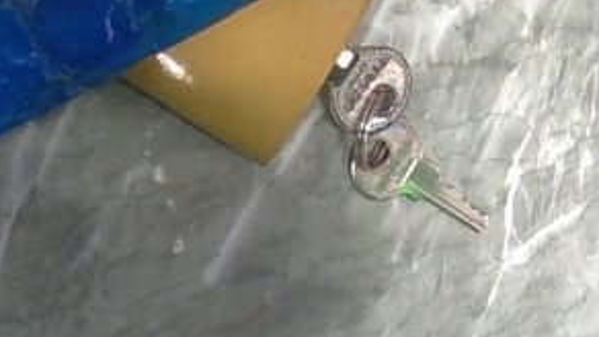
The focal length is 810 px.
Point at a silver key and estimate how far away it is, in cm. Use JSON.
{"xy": [368, 93], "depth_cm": 17.4}
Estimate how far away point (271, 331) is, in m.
0.190
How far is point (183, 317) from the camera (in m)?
0.179
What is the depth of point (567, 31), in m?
0.206
